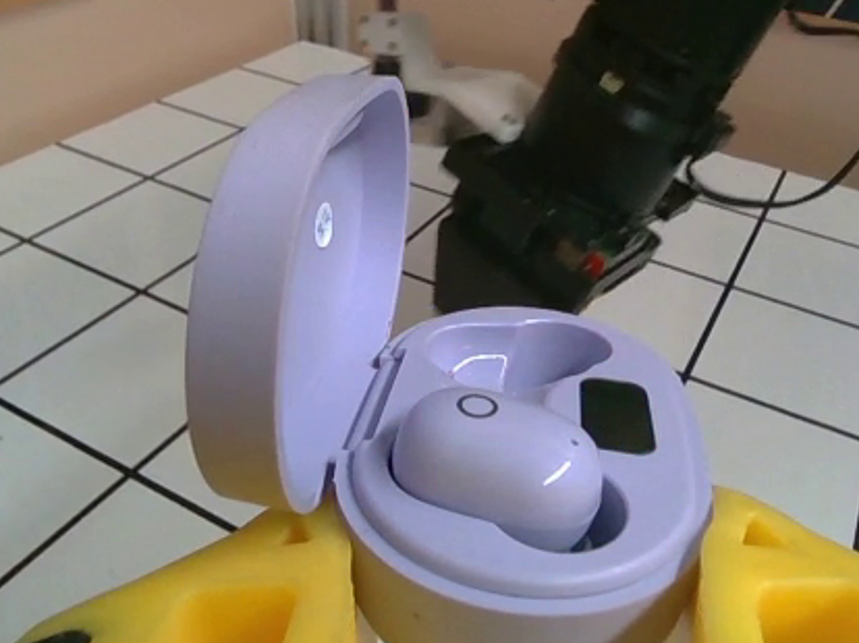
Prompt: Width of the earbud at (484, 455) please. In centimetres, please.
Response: 1.2 cm

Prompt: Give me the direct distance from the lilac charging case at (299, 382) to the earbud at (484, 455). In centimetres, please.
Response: 2.3 cm

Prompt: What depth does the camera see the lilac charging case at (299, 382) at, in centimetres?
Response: 8.8 cm

